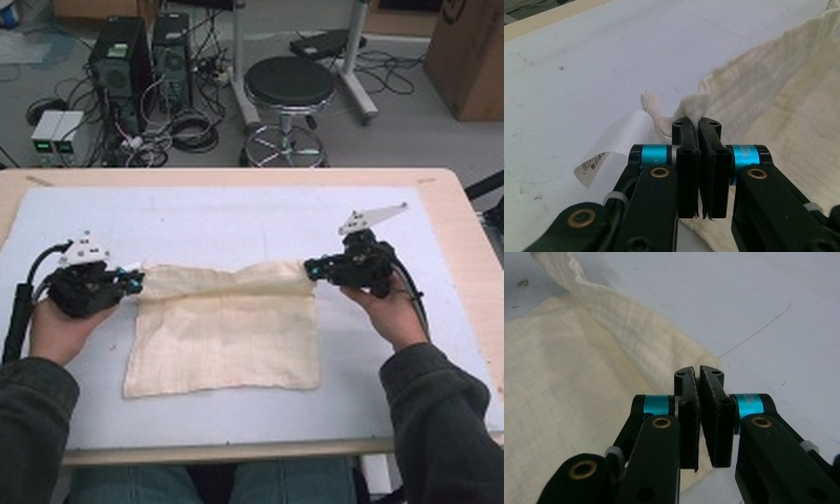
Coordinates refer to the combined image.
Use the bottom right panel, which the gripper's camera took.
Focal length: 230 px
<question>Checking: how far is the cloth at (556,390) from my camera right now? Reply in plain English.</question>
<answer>8.5 inches.</answer>
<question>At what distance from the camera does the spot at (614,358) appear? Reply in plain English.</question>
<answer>Approximately 9.0 inches.</answer>
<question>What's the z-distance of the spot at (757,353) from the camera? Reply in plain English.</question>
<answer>The spot at (757,353) sits about 8.2 inches away.</answer>
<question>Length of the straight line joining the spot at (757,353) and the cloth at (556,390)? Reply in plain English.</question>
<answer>Straight line: 7.5 inches.</answer>
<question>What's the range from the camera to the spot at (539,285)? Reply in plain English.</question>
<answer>It's about 12.9 inches away.</answer>
